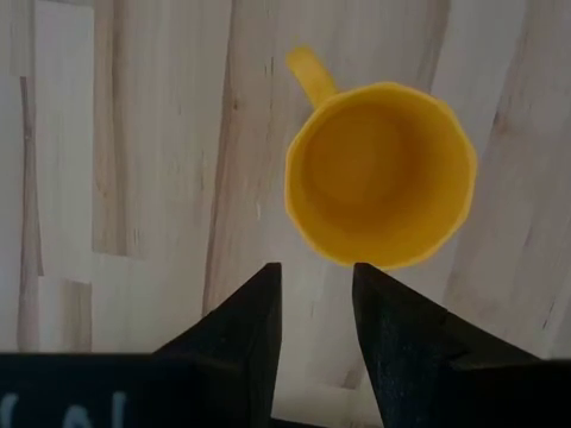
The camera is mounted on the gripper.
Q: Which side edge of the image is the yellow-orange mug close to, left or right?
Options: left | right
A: right
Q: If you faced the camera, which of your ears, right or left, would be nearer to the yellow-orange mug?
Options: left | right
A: left
